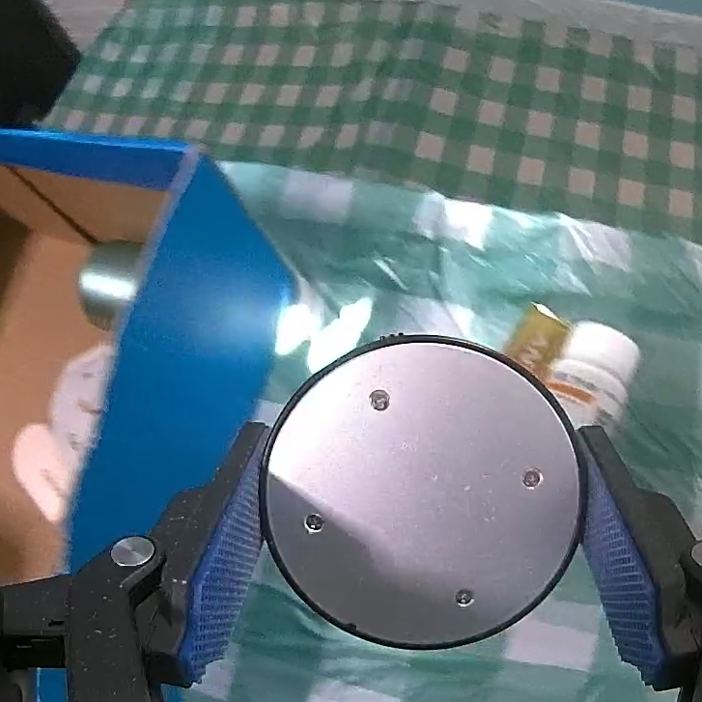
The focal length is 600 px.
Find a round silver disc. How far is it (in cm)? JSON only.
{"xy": [421, 475], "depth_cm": 10.6}
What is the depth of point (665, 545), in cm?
7.9
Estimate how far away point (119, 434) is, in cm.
14.6
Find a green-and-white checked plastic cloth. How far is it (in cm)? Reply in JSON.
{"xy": [453, 100], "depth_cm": 69.8}
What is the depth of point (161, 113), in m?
0.780
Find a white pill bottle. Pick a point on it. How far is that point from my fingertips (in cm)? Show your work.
Where the fingertips would meet: pixel (425, 452), depth ≈ 12.9 cm
White pill bottle: pixel (592, 371), depth ≈ 21.1 cm
Ahead = object depth − fingertip depth = 21.1 − 12.9 = 8.2 cm
Right of the fingertips ≈ 6.2 cm
Down from the fingertips ≈ -0.6 cm
Straight-line distance = √(ahead² + right² + down²) = √(8.2² + 6.2² + (-0.6)²) = 10.3 cm
